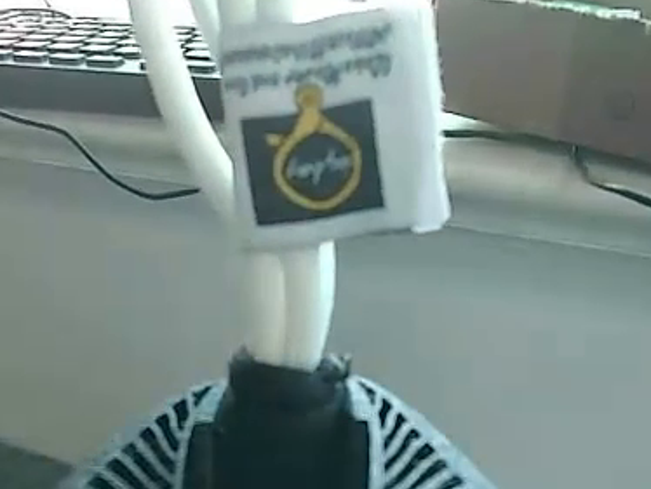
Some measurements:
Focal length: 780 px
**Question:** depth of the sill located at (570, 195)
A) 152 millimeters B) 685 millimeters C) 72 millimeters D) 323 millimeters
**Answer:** D

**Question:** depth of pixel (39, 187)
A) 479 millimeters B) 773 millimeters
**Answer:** A

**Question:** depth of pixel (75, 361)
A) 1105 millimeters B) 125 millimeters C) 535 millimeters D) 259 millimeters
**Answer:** C

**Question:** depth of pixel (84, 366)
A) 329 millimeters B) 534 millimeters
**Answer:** B

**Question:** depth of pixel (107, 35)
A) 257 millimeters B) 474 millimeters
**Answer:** B

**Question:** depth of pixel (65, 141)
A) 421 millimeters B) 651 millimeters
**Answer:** A

